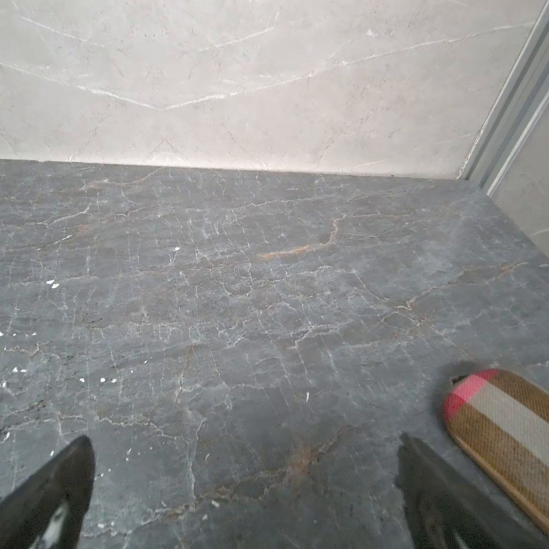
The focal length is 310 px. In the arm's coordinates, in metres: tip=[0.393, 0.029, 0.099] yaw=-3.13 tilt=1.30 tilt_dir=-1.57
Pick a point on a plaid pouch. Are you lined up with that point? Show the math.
Plaid pouch: pixel (541, 452)
Spot straight below the gripper: (246, 524)
Error right in the picture ≈ 0.148 m
Error up in the picture ≈ 0.024 m
Picture right, in the arm's axes = (cos(yaw), sin(yaw)) = (cos(-3.13), sin(-3.13)) = (-1.000, -0.012)
Picture up, in the arm's axes = (-sin(yaw), cos(yaw)) = (0.012, -1.000)
Move = error right × picture right + error up × picture up = 0.148 × (-1.000, -0.012) + 0.024 × (0.012, -1.000) = (-0.148, -0.026) m
Target = tip + move = (0.393, 0.029) + (-0.148, -0.026) = (0.245, 0.003) m
Length of the move = √((-0.148)² + (-0.026)²) = 0.150 m
Lined up (within 0.02 m)? 0.150 ≥ 0.02, so no
